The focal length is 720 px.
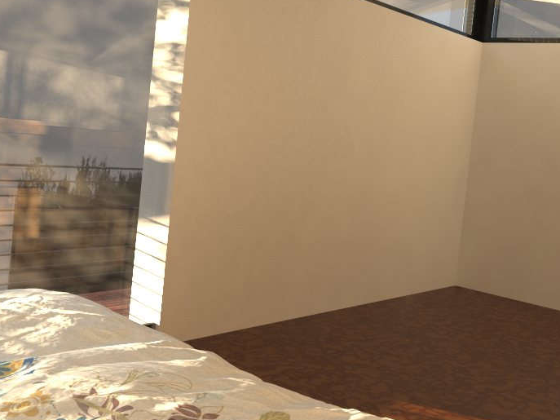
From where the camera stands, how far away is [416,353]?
3.87 metres

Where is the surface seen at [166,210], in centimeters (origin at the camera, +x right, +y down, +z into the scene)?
(-55, 0, 358)

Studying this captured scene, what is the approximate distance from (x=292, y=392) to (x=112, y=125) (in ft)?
6.75

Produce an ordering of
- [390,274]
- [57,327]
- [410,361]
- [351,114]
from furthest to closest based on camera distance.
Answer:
[390,274] → [351,114] → [410,361] → [57,327]

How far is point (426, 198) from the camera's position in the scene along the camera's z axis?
530 centimetres

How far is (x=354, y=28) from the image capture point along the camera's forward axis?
14.4 ft

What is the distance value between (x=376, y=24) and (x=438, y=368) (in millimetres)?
2189

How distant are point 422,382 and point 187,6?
2112 mm

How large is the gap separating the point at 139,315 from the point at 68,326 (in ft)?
5.89

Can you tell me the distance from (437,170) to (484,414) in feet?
8.48

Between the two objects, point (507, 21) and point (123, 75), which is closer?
point (123, 75)

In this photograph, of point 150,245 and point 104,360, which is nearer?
point 104,360

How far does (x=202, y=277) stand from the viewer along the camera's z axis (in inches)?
149

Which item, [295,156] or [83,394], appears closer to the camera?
[83,394]

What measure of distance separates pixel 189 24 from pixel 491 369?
231 cm

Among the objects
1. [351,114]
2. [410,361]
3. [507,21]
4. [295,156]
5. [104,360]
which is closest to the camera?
[104,360]

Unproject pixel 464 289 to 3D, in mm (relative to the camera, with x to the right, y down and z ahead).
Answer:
(1463, 637, 5671)

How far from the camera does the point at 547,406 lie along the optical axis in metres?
3.22

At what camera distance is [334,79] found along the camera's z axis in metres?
4.32

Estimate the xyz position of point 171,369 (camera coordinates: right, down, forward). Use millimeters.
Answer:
(-214, 316, 1480)

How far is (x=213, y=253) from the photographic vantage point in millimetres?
3810

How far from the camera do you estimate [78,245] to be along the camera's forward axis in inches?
129

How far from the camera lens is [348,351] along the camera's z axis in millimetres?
3801
